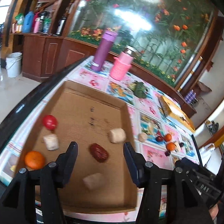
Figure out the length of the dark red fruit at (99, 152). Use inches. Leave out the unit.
1.8
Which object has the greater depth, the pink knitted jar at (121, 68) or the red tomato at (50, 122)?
pink knitted jar
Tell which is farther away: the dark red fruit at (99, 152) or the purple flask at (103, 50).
purple flask
